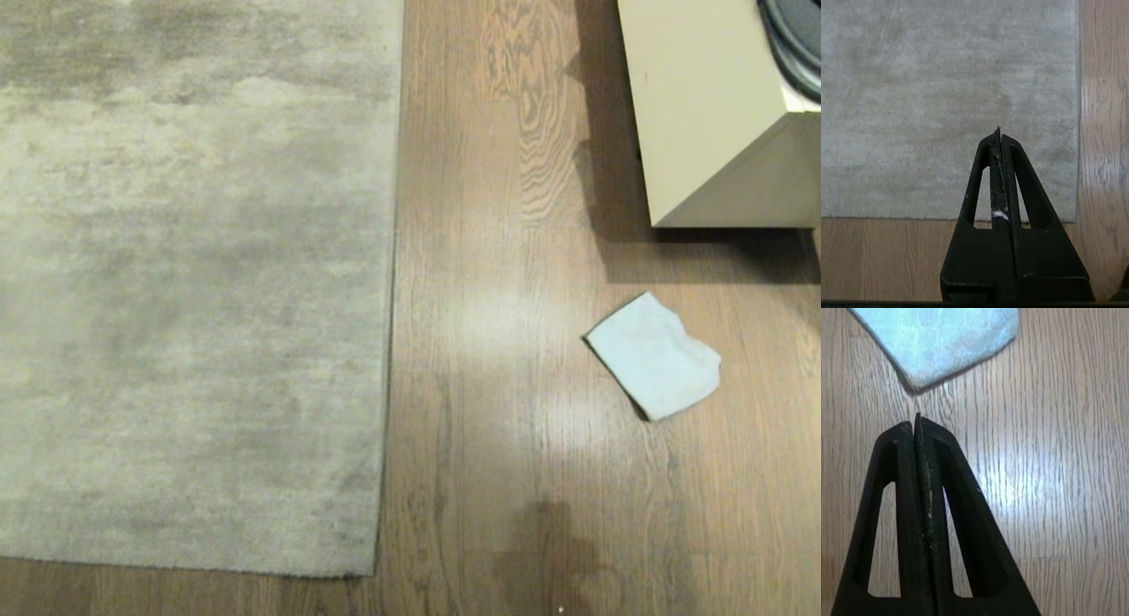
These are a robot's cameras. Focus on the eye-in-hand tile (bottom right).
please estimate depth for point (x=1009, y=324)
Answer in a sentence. Seen from the camera, point (x=1009, y=324) lies at a depth of 65.0 cm.
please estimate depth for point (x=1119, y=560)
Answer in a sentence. Seen from the camera, point (x=1119, y=560) lies at a depth of 65.7 cm.
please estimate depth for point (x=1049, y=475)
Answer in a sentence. Seen from the camera, point (x=1049, y=475) lies at a depth of 65.6 cm.
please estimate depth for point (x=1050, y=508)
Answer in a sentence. Seen from the camera, point (x=1050, y=508) lies at a depth of 65.2 cm.
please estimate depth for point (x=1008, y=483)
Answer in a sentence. Seen from the camera, point (x=1008, y=483) lies at a depth of 64.6 cm.
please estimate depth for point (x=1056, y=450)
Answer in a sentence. Seen from the camera, point (x=1056, y=450) lies at a depth of 65.9 cm.
